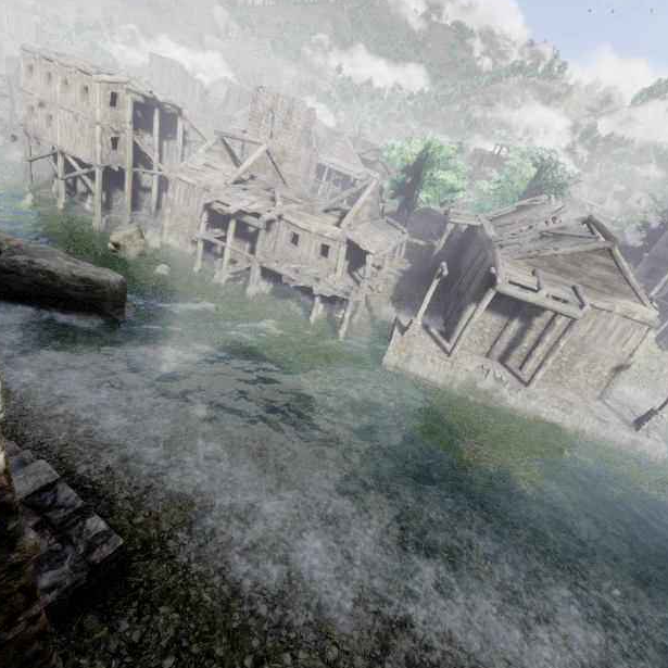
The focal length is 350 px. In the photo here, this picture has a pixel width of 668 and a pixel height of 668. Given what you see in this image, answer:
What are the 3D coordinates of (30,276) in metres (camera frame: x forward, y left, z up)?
(14.41, 12.49, 2.37)

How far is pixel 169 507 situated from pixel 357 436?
24.8 feet

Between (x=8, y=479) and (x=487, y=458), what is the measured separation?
1663cm

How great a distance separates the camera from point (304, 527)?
33.8 feet

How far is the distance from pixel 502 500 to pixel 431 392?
6518mm

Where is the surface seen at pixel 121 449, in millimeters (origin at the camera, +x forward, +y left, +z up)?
(10731, 6567, -3557)

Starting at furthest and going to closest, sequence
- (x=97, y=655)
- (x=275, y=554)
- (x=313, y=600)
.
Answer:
(x=275, y=554) > (x=313, y=600) > (x=97, y=655)

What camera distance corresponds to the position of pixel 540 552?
39.0 feet

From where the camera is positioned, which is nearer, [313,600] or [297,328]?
[313,600]

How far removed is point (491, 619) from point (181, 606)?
8007mm

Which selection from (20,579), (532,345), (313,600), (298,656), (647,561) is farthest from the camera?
(532,345)

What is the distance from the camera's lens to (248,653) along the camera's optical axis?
23.0ft

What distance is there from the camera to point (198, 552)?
858cm

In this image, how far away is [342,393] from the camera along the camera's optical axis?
17.1 metres

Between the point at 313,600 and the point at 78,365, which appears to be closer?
the point at 313,600

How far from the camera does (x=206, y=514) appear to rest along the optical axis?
965 centimetres

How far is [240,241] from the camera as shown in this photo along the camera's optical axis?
2568 cm

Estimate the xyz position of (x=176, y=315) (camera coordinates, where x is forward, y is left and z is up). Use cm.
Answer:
(1941, 877, 102)

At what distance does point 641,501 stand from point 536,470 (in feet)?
16.6

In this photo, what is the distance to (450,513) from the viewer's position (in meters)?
12.3

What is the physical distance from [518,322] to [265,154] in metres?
31.6

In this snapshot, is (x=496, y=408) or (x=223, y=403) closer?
(x=223, y=403)

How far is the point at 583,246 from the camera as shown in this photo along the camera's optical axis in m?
18.0
